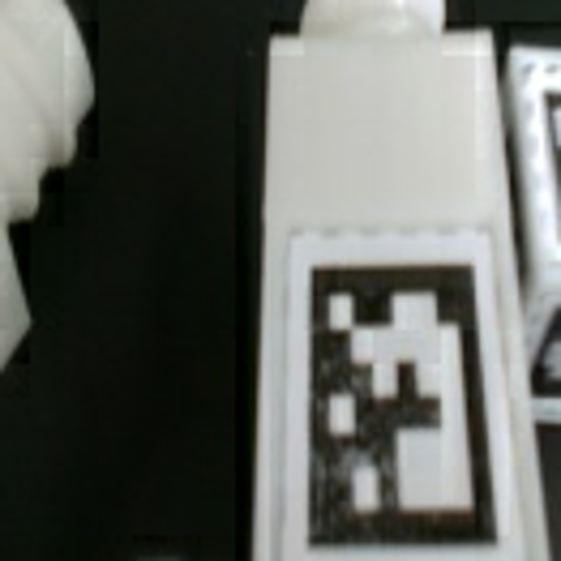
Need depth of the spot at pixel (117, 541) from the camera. 12.8 centimeters
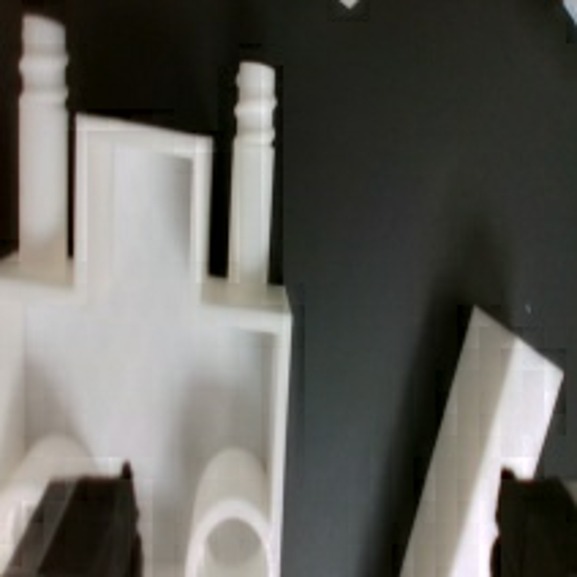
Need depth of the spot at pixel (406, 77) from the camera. 17.0 centimeters
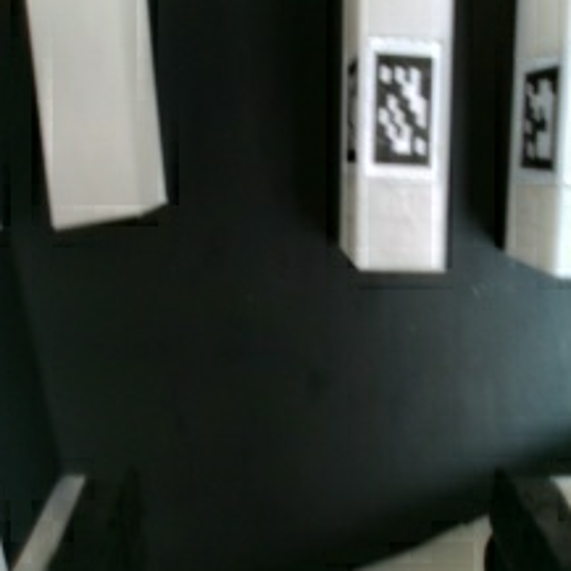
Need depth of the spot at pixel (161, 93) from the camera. 16.8 centimeters
